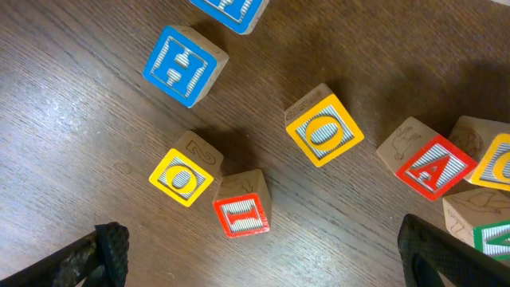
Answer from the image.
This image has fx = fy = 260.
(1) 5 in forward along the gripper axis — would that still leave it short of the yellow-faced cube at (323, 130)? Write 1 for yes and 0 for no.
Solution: 0
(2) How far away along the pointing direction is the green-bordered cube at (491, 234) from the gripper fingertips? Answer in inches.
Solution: 1.5 in.
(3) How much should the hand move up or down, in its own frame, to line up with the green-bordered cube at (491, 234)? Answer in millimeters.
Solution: Down by 40 mm.
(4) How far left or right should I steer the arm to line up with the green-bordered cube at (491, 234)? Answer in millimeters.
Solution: Right by 136 mm.
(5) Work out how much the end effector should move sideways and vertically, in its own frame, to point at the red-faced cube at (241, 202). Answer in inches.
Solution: Left by 0.3 in and down by 1.1 in.
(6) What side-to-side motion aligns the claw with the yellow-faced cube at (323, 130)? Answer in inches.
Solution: Right by 1.4 in.
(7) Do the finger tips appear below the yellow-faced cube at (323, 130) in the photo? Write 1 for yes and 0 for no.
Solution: 1.
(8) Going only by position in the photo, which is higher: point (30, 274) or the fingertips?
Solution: The fingertips.
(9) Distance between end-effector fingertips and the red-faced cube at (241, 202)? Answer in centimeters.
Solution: 6.2 cm.
